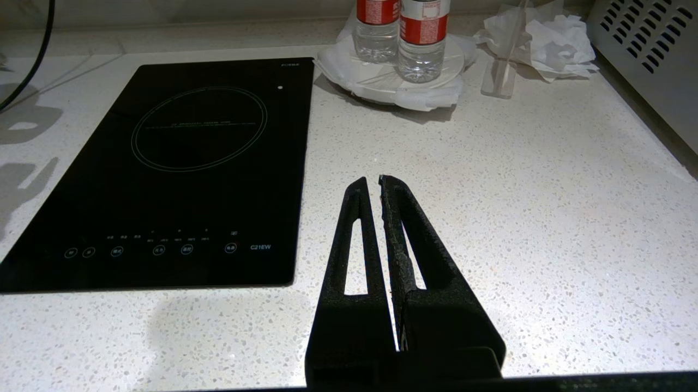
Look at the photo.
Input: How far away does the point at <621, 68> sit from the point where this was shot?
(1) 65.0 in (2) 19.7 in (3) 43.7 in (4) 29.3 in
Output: (2)
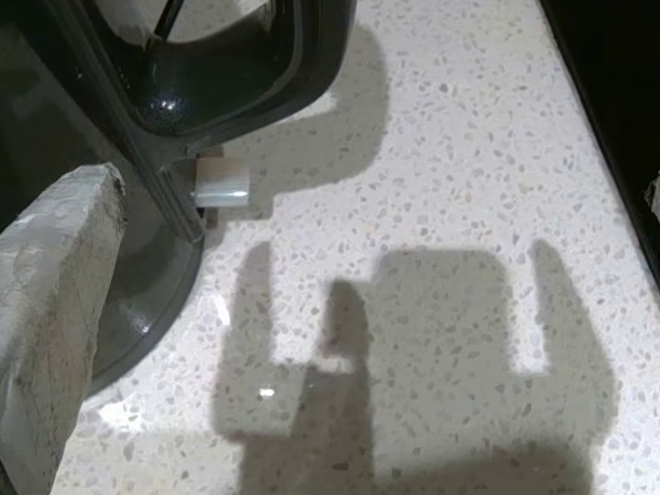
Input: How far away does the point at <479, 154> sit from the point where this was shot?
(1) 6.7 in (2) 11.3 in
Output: (2)
